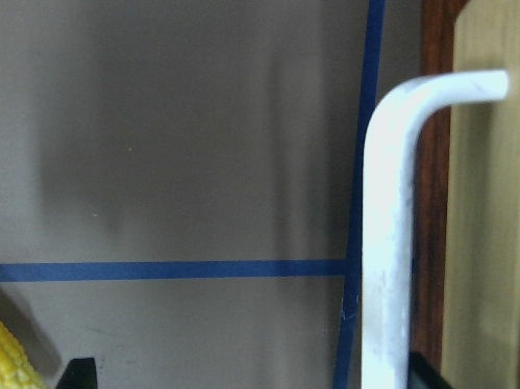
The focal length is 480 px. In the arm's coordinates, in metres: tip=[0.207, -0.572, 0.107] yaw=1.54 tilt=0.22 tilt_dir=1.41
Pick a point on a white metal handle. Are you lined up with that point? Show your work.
White metal handle: at (402, 112)
Going straight down, the gripper lands at: (182, 269)
Error right in the image ≈ 0.029 m
Error up in the image ≈ 0.081 m
Image right, in the arm's axes = (cos(yaw), sin(yaw)) = (cos(1.54), sin(1.54)) = (0.031, 1.000)
Image up, in the arm's axes = (-sin(yaw), cos(yaw)) = (-1.000, 0.031)
Move = error right · image right + error up · image up = 0.029 · (0.031, 1.000) + 0.081 · (-1.000, 0.031) = (-0.080, 0.032) m
Target = tip + move = (0.207, -0.572) + (-0.080, 0.032) = (0.127, -0.540) m
Length of the move = √((-0.080)² + 0.032²) = 0.086 m
Lined up (within 0.02 m)? 0.086 ≥ 0.02, so no
